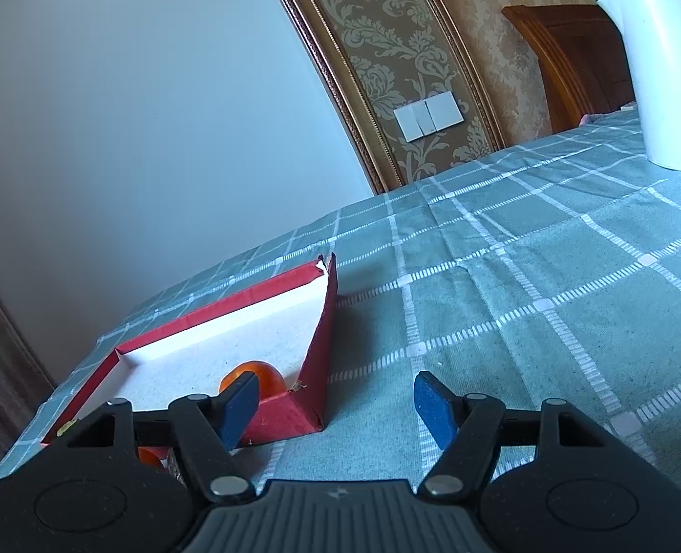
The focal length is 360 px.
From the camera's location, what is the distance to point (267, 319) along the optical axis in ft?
1.181

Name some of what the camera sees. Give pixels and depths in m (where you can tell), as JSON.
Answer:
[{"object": "box", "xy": [288, 417], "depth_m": 0.190}, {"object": "white electric kettle", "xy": [672, 73]}]

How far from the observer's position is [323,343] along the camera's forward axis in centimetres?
24.2

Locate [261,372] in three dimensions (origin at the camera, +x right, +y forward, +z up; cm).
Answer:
(-5.0, 22.1, -6.0)

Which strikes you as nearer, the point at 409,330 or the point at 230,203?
the point at 409,330

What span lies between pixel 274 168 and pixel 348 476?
833 millimetres

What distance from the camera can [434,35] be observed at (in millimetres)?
782

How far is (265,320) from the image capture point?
0.363m

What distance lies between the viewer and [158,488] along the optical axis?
5.0 centimetres

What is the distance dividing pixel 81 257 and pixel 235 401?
1050 mm

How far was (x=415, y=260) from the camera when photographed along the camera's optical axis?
348 millimetres

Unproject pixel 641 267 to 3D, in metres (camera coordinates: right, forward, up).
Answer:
(0.202, 0.183, 0.008)

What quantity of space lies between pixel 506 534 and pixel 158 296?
2.769 feet

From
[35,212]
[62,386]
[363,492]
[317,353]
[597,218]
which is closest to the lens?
[363,492]

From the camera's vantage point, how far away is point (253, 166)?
34.50 inches

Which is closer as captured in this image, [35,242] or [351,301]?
[351,301]

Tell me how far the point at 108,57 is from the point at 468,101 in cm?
98.6

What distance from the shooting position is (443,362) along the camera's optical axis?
20.3 cm
